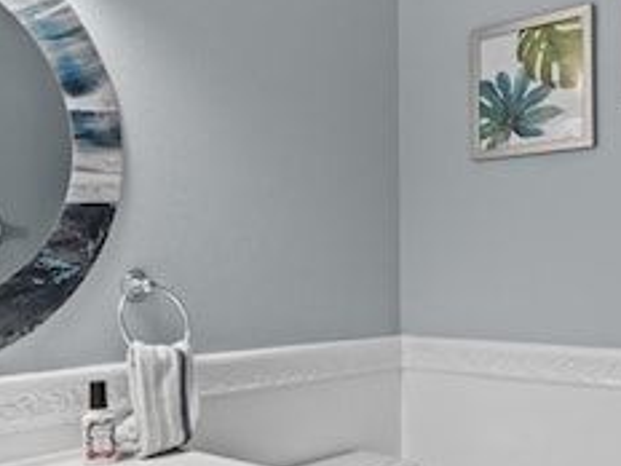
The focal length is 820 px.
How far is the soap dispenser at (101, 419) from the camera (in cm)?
148.8
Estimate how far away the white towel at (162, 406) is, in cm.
152.9
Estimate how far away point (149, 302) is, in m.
1.661
